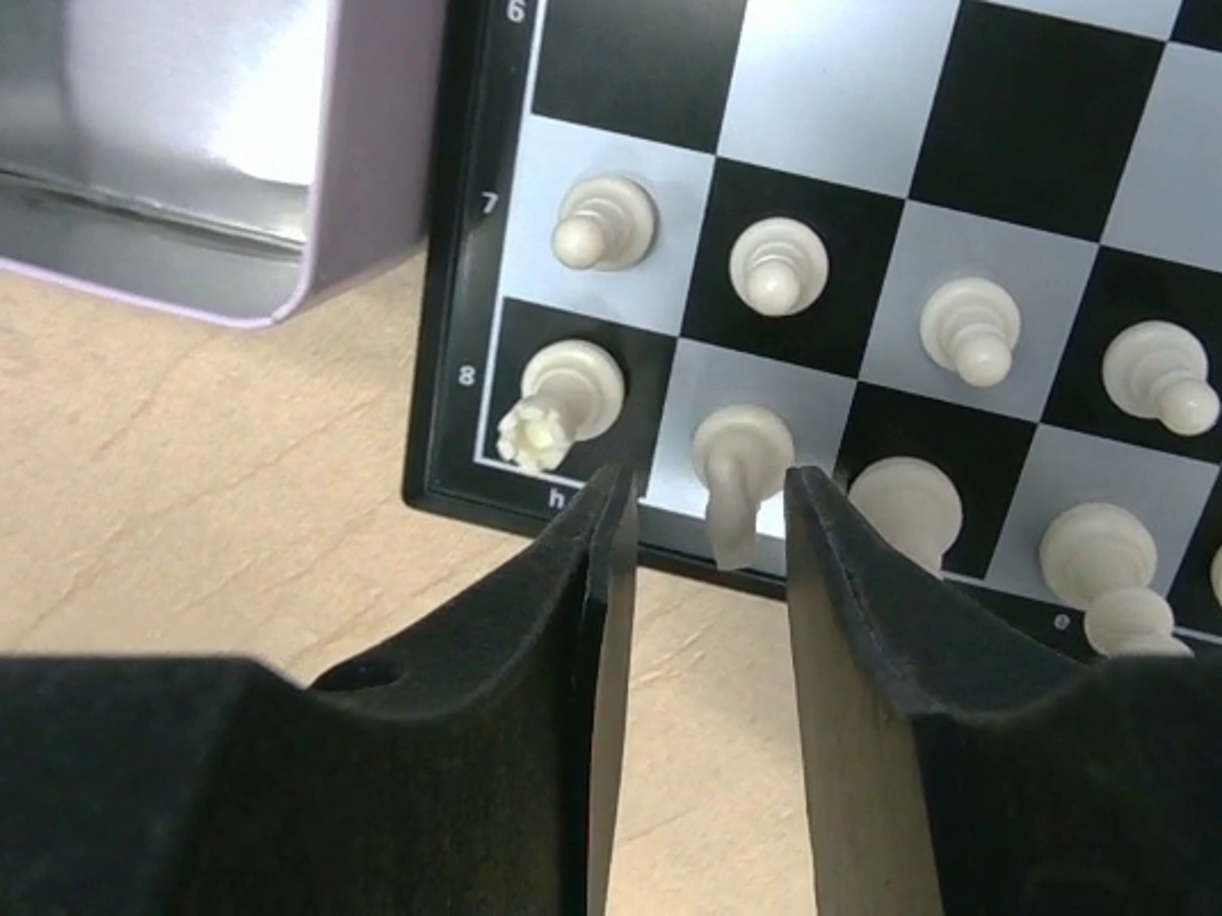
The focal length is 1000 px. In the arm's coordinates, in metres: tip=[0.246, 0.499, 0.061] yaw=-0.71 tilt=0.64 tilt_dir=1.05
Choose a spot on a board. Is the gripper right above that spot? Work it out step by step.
Board: at (1216, 76)
Where the gripper would land: (727, 440)
Error right in the image ≈ 0.074 m
Error up in the image ≈ 0.060 m
Image right, in the arm's axes = (cos(yaw), sin(yaw)) = (cos(-0.71), sin(-0.71)) = (0.758, -0.652)
Image up, in the arm's axes = (-sin(yaw), cos(yaw)) = (0.652, 0.758)
Move = error right * image right + error up * image up = 0.074 * (0.758, -0.652) + 0.060 * (0.652, 0.758) = (0.095, -0.003) m
New position = tip + move = (0.246, 0.499) + (0.095, -0.003) = (0.341, 0.496) m
Distance to move = sqrt(0.095^2 + (-0.003)^2) = 0.095 m
Lined up (within 0.02 m)? 0.095 >= 0.02, so no
